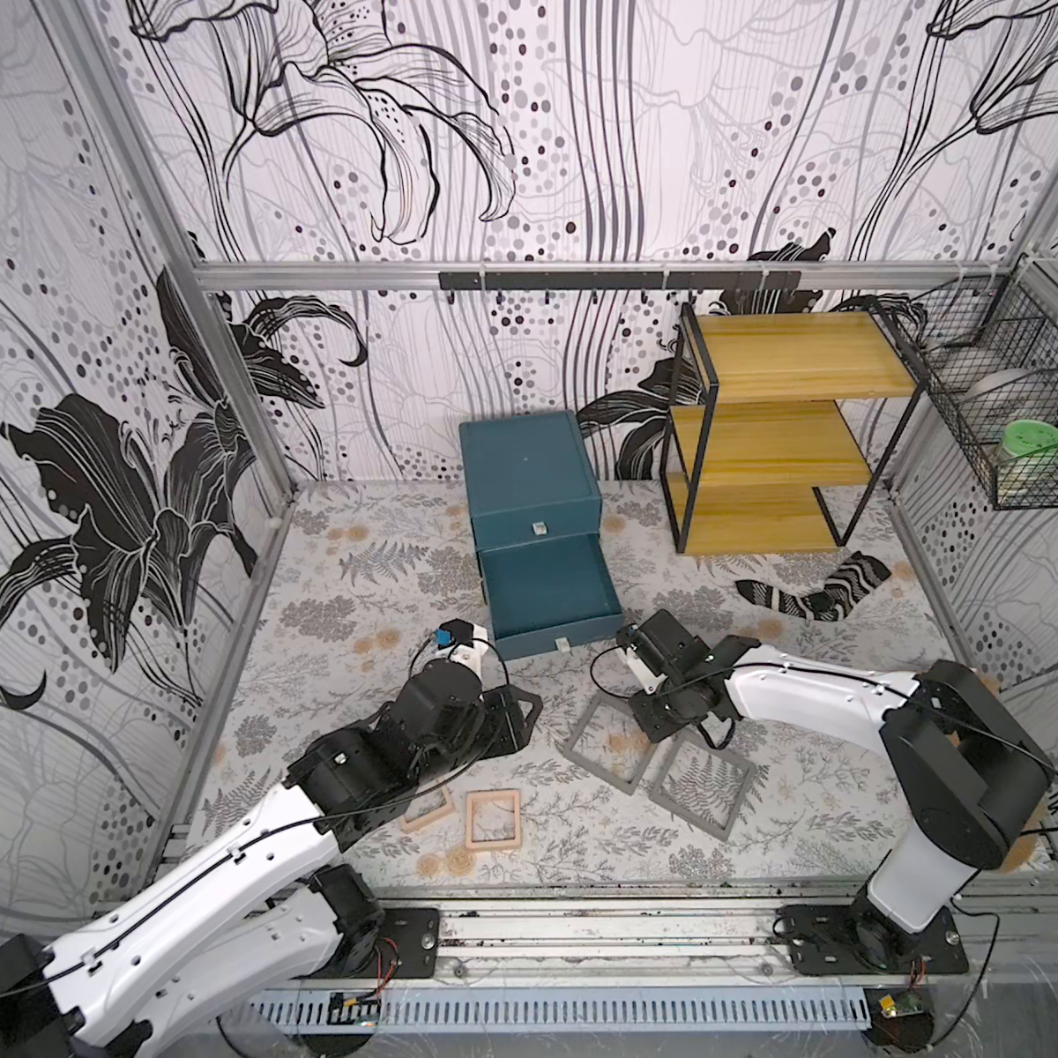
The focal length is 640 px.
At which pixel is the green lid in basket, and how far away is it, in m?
(1020, 437), 0.809 m
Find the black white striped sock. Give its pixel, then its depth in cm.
(857, 572), 107.3 cm
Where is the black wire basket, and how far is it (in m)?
(1035, 402), 0.910 m
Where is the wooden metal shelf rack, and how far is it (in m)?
(781, 429), 1.084 m
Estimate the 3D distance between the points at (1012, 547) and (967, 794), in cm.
67.1
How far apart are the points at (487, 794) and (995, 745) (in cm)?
59.4
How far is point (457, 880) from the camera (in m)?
0.803
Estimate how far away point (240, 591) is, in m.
1.136
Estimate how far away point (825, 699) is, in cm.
54.9
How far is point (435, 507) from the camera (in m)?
1.207
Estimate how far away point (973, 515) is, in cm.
105.9
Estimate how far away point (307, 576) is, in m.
1.105
